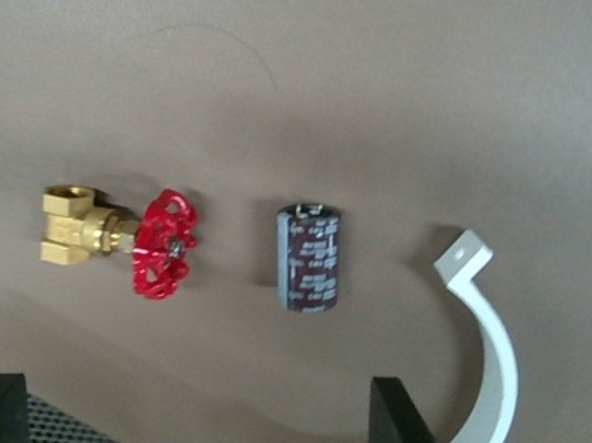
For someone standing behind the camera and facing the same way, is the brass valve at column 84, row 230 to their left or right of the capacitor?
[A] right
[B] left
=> B
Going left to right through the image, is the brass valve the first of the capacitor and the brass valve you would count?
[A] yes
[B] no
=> A
